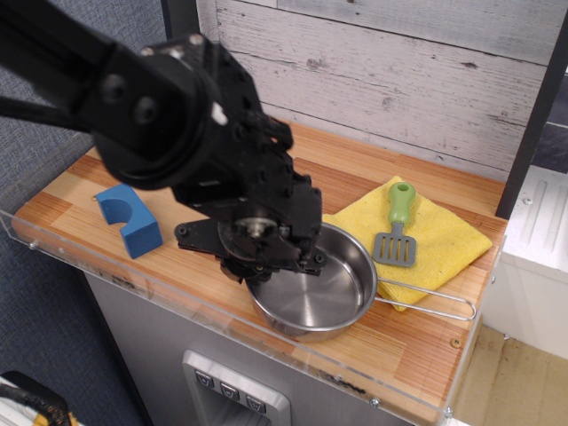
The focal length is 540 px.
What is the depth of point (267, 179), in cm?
22.3
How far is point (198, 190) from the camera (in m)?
0.225
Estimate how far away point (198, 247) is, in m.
0.357
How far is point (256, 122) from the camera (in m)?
0.223
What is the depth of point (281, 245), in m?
0.272
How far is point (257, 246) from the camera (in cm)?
27.2
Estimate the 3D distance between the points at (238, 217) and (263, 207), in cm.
1.6
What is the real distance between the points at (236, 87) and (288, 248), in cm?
9.9
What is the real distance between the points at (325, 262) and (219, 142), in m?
0.187
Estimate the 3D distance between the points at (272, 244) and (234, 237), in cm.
5.1
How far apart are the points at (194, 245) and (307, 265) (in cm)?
7.6
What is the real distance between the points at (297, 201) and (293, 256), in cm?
3.2
